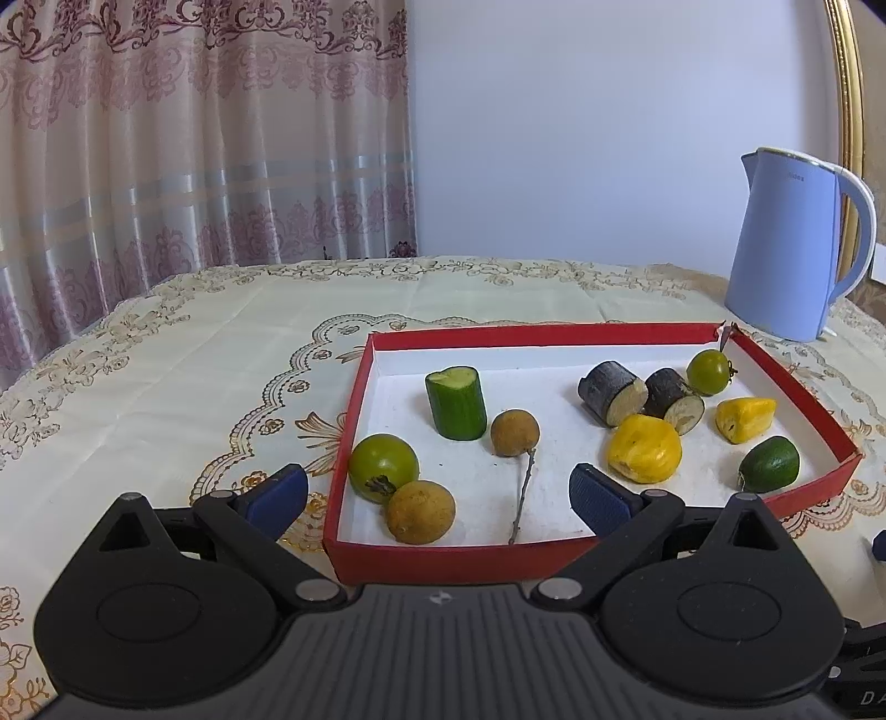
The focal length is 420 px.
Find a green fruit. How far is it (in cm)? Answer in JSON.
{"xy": [382, 463], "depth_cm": 18.8}
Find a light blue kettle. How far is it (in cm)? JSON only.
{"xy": [782, 291], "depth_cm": 36.5}
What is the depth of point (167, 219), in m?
0.687
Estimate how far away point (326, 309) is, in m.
0.446
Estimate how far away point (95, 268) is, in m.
0.544
